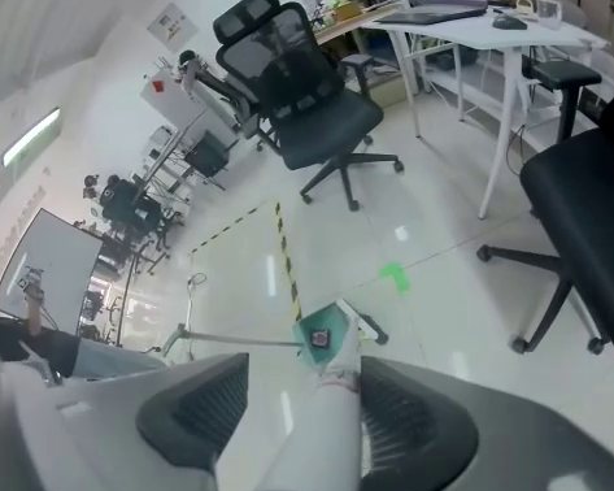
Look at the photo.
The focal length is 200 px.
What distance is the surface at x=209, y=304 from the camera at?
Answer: 1.47 m
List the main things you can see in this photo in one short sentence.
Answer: There are office chairs, white desks, a computer mouse, a green dustpan, a whiteboard and tape on a shiny floor.
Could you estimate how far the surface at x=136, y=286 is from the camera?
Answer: 2.83 m
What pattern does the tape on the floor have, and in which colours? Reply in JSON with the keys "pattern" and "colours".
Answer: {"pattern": "diagonal stripes", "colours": ["yellow", "black"]}
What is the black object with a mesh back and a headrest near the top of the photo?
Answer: An office chair
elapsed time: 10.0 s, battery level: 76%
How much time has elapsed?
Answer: 10.0 s
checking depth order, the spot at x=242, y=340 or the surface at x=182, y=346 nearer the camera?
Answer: The spot at x=242, y=340
